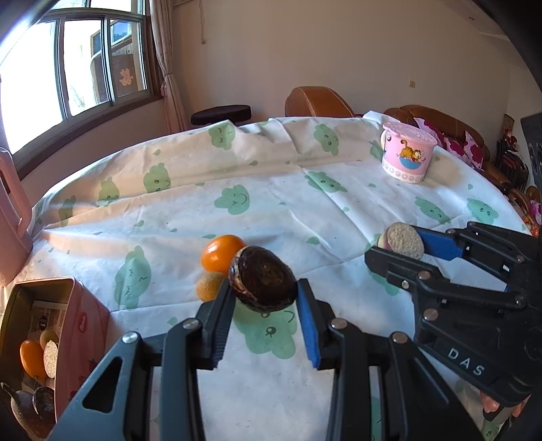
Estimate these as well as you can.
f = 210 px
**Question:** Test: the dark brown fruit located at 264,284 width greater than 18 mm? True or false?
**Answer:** true

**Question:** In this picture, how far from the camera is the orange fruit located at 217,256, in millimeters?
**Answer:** about 155 mm

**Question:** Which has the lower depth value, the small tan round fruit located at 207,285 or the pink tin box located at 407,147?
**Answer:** the small tan round fruit

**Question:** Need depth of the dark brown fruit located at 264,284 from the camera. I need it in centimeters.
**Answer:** about 10.6 cm

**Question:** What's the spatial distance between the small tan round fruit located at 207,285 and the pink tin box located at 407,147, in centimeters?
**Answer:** about 33.0 cm

